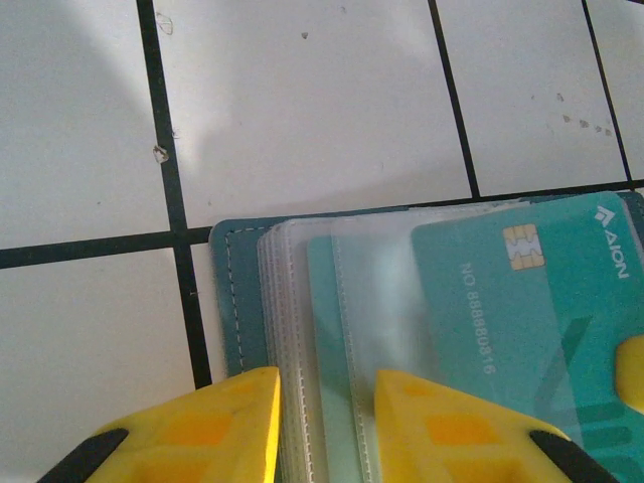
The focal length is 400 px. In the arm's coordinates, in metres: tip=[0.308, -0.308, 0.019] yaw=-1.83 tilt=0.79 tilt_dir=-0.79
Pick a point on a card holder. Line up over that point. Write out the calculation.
Card holder: pixel (239, 302)
Where the gripper would land: (326, 388)
Error right in the image ≈ -0.019 m
Error up in the image ≈ 0.020 m
Image right, in the arm's axes = (cos(yaw), sin(yaw)) = (cos(-1.83), sin(-1.83)) = (-0.256, -0.967)
Image up, in the arm's axes = (-sin(yaw), cos(yaw)) = (0.967, -0.256)
Move = error right · image right + error up · image up = -0.019 · (-0.256, -0.967) + 0.020 · (0.967, -0.256) = (0.024, 0.013) m
Goal = tip + move = (0.308, -0.308) + (0.024, 0.013) = (0.332, -0.295) m
Length of the move = √(0.024² + 0.013²) = 0.027 m
Lined up to begin with (within 0.02 m)? 0.027 ≥ 0.02, so no
